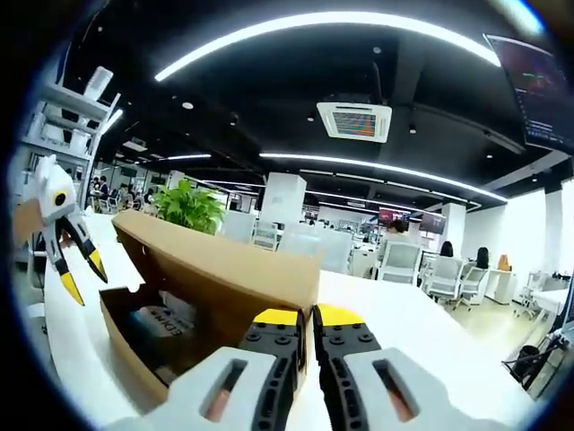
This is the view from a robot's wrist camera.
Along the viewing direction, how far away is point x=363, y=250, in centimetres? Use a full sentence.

Seen from the camera, point x=363, y=250 lies at a depth of 286.6 cm.

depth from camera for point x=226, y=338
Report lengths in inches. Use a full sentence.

From where the picture was taken, point x=226, y=338 is about 8.9 in away.

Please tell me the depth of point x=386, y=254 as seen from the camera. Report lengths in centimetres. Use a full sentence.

From where the picture was taken, point x=386, y=254 is about 230.8 cm away.

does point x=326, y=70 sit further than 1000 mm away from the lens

Yes

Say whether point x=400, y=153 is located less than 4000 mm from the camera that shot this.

Yes

